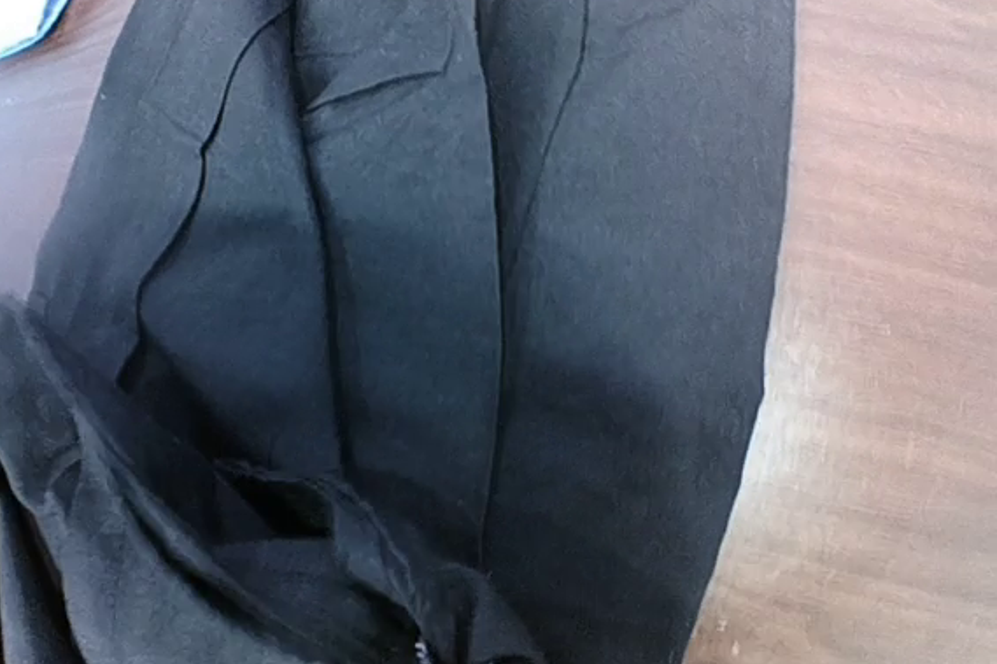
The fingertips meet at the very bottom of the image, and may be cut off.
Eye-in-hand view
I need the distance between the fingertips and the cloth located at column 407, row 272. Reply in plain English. Straight-line range from the fingertips to the cloth located at column 407, row 272: 87 mm.
